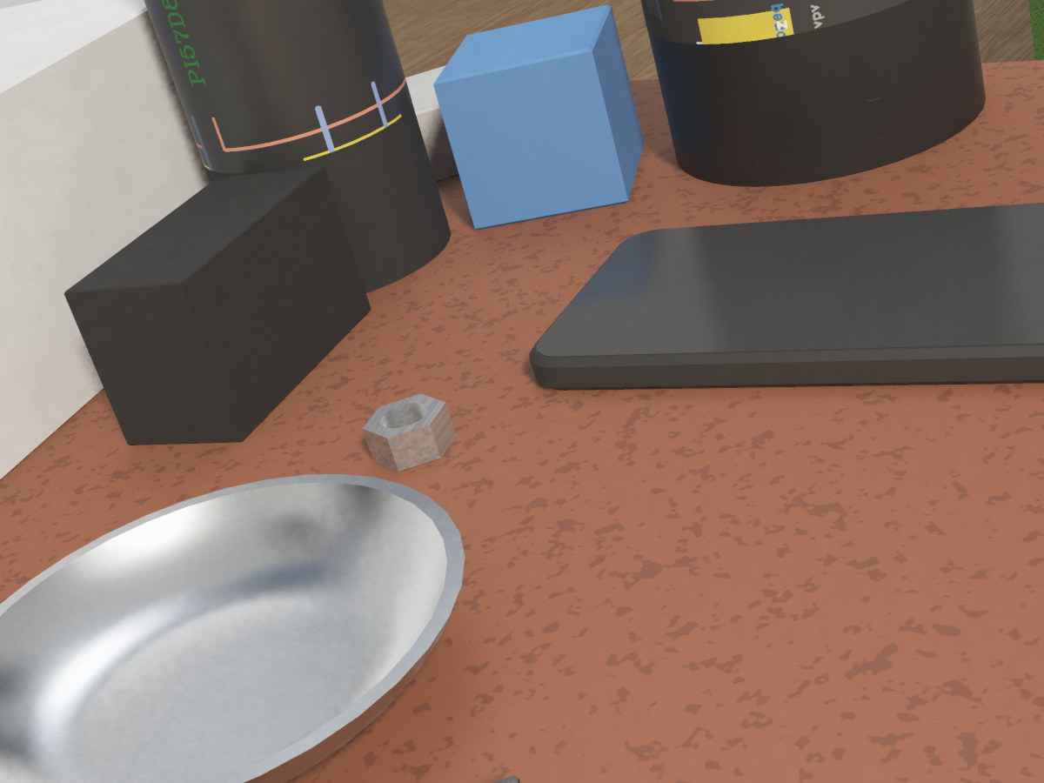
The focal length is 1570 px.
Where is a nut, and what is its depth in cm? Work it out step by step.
Position in the image: (410, 432)
Opposite edges: (368, 446), (450, 419)
Size in pixels = √((450 - 368)² + (446 - 419)²) = 86 px
Real size ≈ 1.8 cm
Depth = focal length × real size / size in pixels = 1570 × 1.8 / 86 = 32.9 cm
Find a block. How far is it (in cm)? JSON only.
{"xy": [221, 307], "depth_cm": 35.5}
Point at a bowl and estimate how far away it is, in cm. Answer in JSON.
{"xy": [225, 634], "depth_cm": 28.1}
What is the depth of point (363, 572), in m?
0.283
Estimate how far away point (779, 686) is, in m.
0.235
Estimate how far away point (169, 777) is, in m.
0.247
